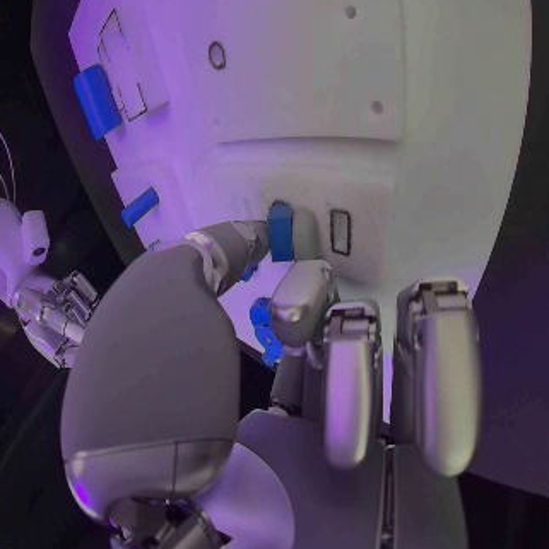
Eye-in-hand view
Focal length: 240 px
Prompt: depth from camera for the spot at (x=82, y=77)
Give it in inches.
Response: 5.3

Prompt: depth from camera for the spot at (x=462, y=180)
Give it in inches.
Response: 3.1

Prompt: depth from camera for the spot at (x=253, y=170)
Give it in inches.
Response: 5.4

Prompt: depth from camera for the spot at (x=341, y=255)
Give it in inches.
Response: 5.3

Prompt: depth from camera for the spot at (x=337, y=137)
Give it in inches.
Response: 4.0

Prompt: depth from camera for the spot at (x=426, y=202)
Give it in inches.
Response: 3.7

